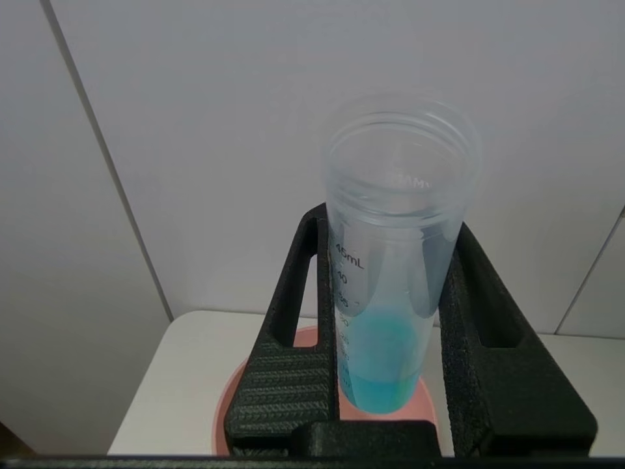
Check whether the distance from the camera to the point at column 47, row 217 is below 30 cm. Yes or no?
no
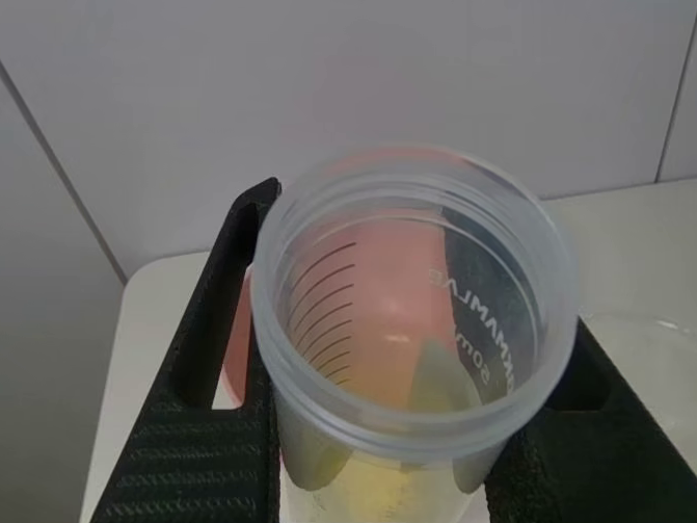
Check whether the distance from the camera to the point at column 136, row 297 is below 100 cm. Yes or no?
yes
